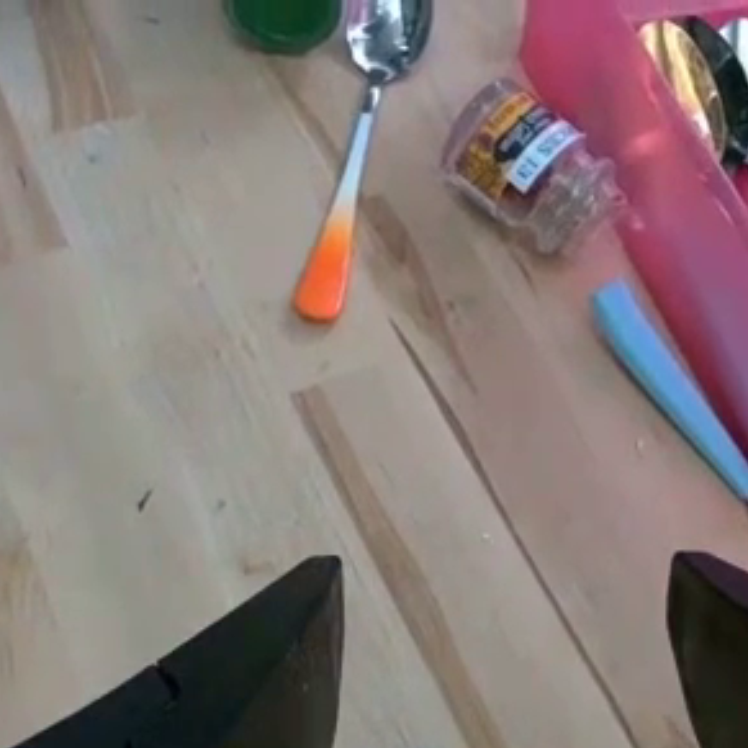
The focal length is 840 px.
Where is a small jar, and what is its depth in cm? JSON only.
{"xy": [520, 165], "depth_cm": 28.3}
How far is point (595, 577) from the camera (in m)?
0.266
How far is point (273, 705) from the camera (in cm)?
7.5
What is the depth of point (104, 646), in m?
0.231
